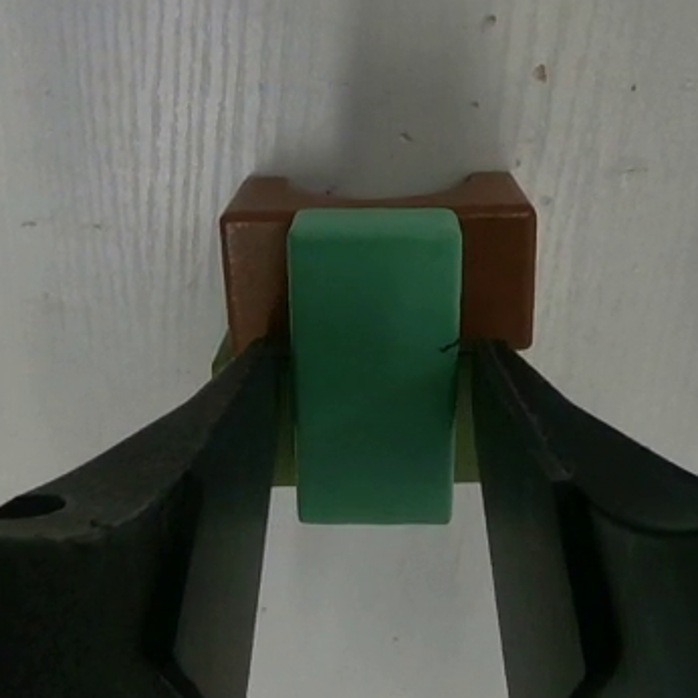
As seen in the photo, from the gripper the brown block at pixel (497, 216) is off to the right.
The brown block at pixel (497, 216), as compared with the green block at pixel (376, 277), is found further to the right in the image.
